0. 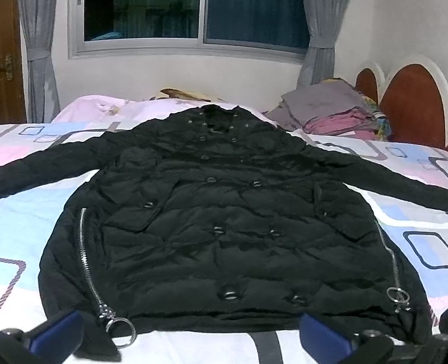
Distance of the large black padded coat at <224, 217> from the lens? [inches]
approx. 18.7 inches
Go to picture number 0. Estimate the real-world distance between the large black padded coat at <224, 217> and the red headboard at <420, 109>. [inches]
approx. 61.5 inches
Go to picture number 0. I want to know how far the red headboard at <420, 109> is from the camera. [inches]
approx. 60.3 inches
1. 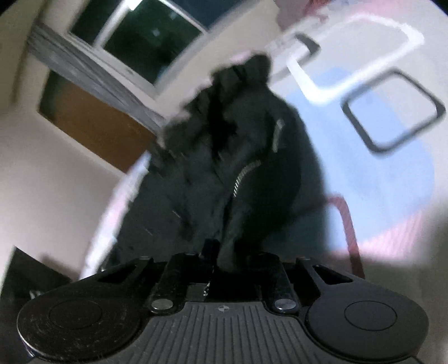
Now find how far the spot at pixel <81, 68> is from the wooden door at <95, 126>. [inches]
approx. 31.0 inches
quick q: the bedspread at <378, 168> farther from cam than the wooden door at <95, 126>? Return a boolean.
false
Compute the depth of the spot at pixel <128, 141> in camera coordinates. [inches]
approx. 89.2 inches
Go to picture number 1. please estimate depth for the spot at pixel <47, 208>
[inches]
approx. 68.6 inches
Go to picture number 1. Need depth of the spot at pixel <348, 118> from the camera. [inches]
approx. 8.4 inches
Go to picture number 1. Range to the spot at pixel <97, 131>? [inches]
approx. 83.8 inches
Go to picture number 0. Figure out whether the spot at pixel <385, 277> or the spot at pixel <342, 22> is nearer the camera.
the spot at pixel <385, 277>
